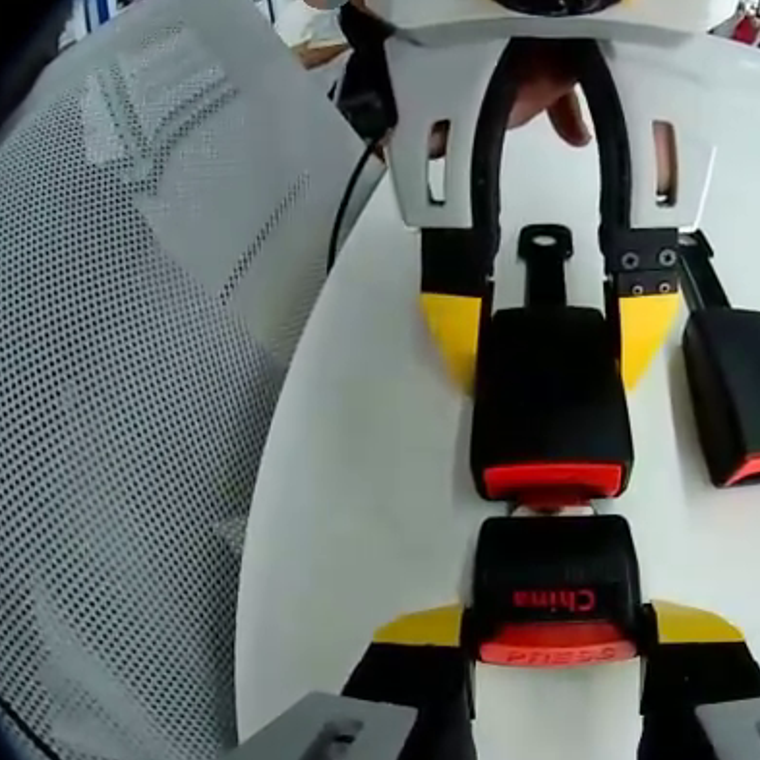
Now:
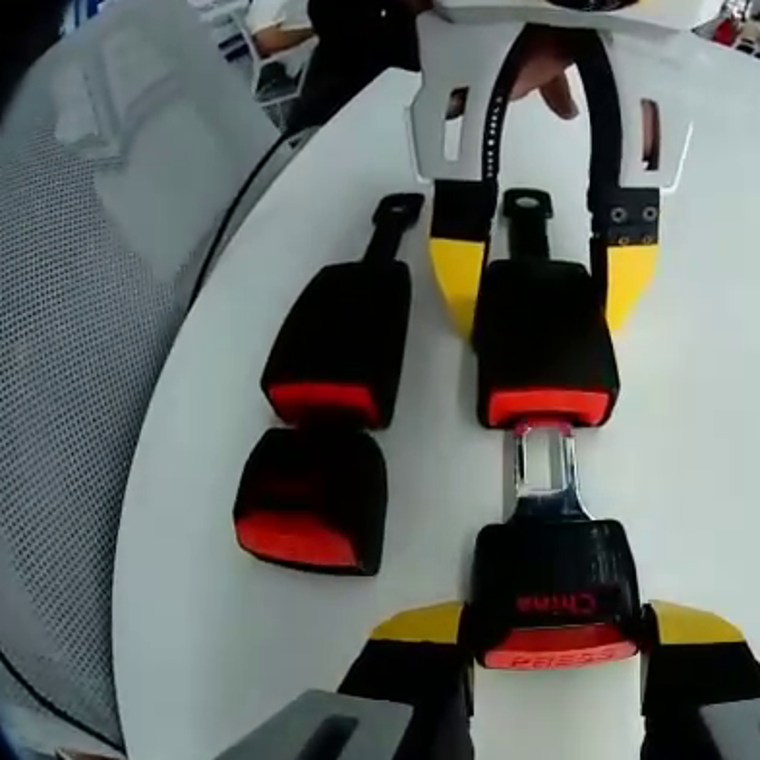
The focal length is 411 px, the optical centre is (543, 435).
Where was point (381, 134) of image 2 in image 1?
hidden
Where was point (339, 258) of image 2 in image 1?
hidden
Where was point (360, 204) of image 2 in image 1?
hidden
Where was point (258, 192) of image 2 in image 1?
[352, 209]
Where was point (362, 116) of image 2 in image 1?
hidden
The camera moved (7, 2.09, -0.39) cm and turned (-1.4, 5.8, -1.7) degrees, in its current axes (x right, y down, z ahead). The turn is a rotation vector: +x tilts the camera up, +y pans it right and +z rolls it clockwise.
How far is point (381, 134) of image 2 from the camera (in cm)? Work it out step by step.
Same point in image 1: hidden, so can't triangulate
Depth ~ 26.0 cm
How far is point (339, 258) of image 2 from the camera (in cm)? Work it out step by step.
Same point in image 1: hidden, so can't triangulate
Depth ~ 18.9 cm
